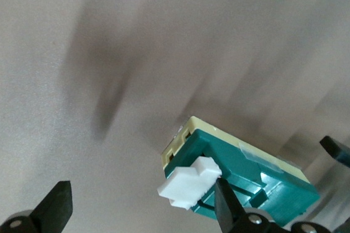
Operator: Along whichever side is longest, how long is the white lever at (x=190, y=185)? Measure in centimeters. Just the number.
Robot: 4.0
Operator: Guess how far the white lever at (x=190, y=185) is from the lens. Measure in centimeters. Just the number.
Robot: 14.4
